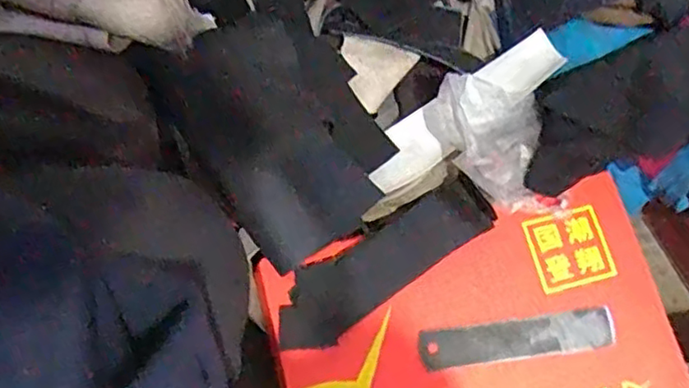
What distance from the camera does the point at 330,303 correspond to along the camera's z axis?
0.535 metres

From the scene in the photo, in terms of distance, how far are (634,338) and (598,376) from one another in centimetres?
4.4

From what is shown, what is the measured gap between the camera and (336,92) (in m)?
0.562

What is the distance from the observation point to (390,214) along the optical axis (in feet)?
1.824

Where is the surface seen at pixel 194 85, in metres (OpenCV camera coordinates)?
(-0.124, -0.090, 0.532)

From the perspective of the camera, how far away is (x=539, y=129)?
52.9 centimetres

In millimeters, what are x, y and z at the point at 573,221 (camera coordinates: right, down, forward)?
(194, 23, 546)

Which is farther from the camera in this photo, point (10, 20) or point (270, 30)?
point (270, 30)

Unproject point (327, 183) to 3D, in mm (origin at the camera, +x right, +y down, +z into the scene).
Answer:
(-14, -9, 551)

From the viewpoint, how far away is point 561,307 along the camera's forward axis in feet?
1.751

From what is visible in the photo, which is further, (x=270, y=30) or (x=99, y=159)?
(x=270, y=30)

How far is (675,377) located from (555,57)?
276 mm

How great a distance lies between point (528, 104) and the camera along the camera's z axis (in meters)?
0.518

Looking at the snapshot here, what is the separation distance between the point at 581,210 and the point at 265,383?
1.048 ft

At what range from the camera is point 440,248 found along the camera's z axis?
0.537 metres

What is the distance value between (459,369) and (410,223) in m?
0.125

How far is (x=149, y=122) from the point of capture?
19.93 inches

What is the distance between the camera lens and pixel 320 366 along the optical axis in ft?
1.723

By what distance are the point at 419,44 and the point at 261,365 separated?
0.325m

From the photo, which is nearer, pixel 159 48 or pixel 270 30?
pixel 159 48

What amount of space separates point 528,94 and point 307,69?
19.1cm
